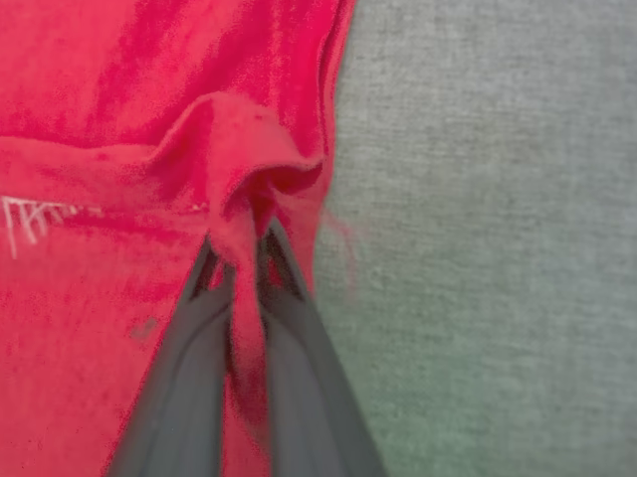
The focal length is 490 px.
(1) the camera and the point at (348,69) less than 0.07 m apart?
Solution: no
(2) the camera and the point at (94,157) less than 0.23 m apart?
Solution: yes
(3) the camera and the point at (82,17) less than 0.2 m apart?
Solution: yes
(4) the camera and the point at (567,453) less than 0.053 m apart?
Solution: no
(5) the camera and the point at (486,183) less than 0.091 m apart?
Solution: no
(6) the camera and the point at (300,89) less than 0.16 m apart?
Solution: yes
